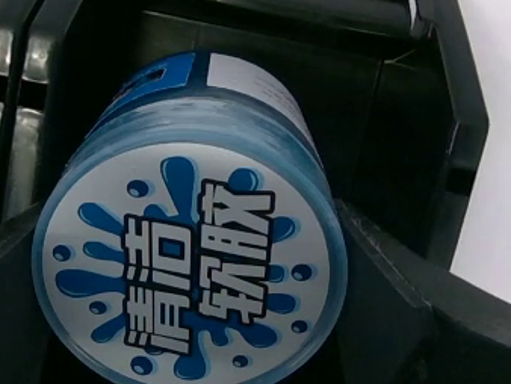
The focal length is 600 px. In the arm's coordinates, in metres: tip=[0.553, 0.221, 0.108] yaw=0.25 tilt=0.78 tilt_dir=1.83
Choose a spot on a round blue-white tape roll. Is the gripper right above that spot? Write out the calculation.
Round blue-white tape roll: pixel (189, 286)
Spot straight below the gripper: (194, 213)
Error right in the picture ≈ 0.000 m
Error up in the picture ≈ -0.006 m
Picture right, in the arm's axes = (cos(yaw), sin(yaw)) = (cos(0.25), sin(0.25)) = (0.969, 0.247)
Picture up, in the arm's axes = (-sin(yaw), cos(yaw)) = (-0.247, 0.969)
Move = error right × picture right + error up × picture up = 0.000 × (0.969, 0.247) + (-0.006) × (-0.247, 0.969) = (0.001, -0.006) m
Target = tip + move = (0.553, 0.221) + (0.001, -0.006) = (0.554, 0.215) m
Length of the move = √(0.001² + (-0.006)²) = 0.006 m
Lined up (within 0.02 m)? 0.006 < 0.02, so yes
